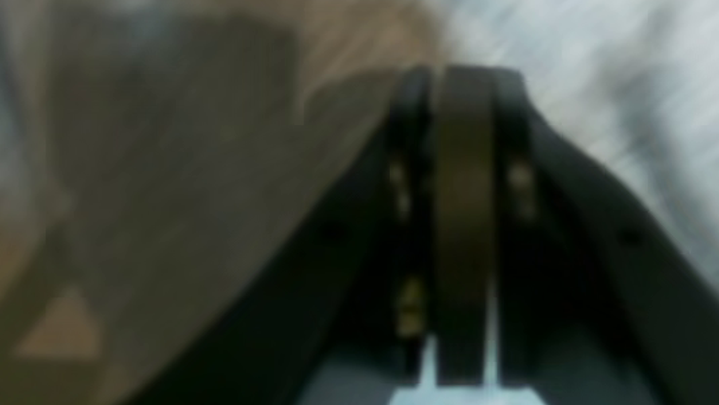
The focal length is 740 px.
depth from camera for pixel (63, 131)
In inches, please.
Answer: Estimated at 6.1 in.
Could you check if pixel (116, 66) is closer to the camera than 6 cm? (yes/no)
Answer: No
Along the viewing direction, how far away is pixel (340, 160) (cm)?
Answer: Estimated at 14.6 cm.
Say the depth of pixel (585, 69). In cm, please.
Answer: 13.6 cm, roughly.
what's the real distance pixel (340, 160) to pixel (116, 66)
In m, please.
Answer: Estimated: 0.048 m.
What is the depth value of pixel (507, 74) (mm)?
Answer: That's 108 mm.
